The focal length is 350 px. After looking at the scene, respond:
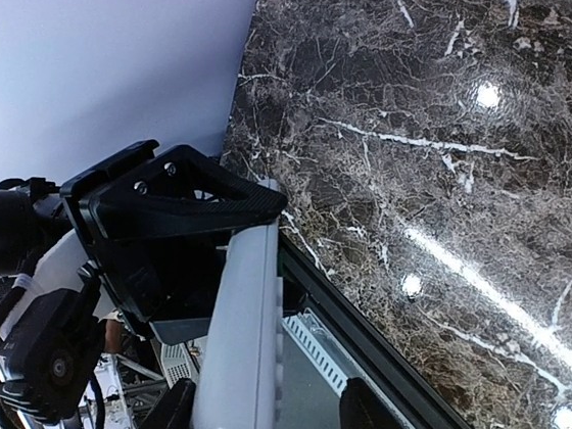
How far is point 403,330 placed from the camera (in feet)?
1.15

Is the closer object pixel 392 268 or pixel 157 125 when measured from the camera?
pixel 392 268

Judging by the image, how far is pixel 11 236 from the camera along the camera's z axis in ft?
0.53

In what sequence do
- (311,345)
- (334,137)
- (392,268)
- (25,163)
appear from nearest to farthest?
(392,268) → (334,137) → (311,345) → (25,163)

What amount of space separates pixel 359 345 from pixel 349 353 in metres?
0.02

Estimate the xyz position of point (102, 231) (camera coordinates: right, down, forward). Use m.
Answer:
(-0.080, 0.007, 0.139)

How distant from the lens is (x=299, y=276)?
0.50 m

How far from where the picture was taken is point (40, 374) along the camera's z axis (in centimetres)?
9.5

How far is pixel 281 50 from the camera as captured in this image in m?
0.51

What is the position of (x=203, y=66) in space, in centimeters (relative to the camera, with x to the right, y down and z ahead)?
(-15.6, -28.5, 62.3)

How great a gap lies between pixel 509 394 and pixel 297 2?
56.1 cm

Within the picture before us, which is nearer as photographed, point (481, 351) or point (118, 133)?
point (481, 351)

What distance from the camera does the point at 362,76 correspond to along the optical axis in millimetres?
381

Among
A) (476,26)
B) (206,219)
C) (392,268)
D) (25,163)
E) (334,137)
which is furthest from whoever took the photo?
(25,163)

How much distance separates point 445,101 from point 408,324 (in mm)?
228

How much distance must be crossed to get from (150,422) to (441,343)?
31.7 cm

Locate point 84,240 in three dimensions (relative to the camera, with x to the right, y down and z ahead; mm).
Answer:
(-99, 13, 152)

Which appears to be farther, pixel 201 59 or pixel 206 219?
pixel 201 59

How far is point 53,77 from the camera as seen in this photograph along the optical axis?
18.95 inches

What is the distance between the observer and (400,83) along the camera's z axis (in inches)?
13.31

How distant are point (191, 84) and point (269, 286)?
2.030ft

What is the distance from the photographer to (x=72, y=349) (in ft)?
0.38

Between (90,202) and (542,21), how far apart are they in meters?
0.34
